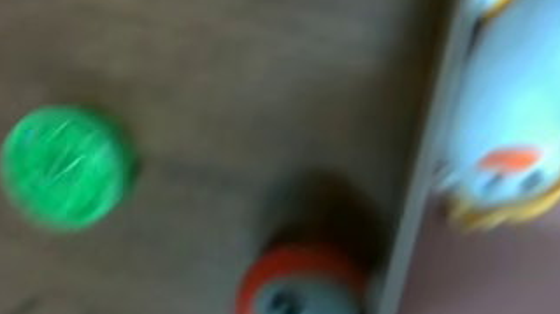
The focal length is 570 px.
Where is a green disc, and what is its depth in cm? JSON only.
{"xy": [64, 151], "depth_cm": 23.8}
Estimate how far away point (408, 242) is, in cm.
16.3
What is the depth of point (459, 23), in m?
0.148
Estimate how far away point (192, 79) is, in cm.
24.6
